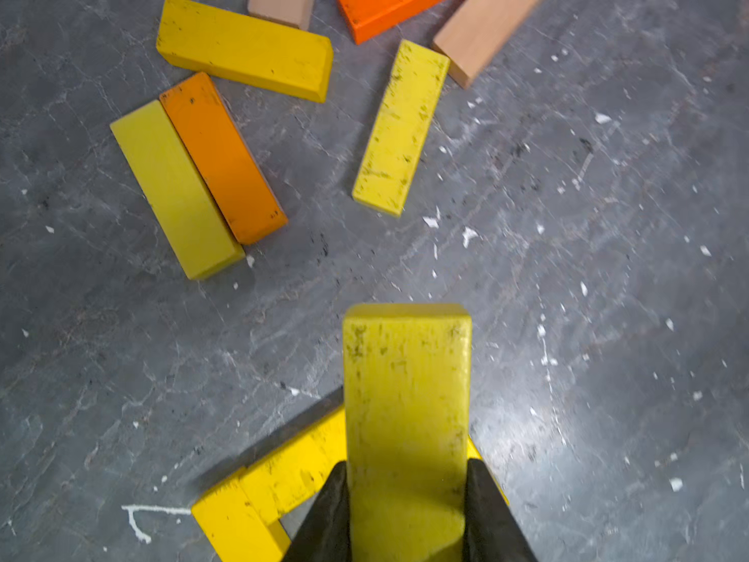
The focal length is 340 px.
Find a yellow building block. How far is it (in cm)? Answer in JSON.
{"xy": [246, 49], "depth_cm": 18.6}
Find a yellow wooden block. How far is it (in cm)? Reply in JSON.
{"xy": [250, 547], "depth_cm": 19.0}
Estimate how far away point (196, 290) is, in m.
0.201
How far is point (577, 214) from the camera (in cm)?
21.4
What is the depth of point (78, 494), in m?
0.199
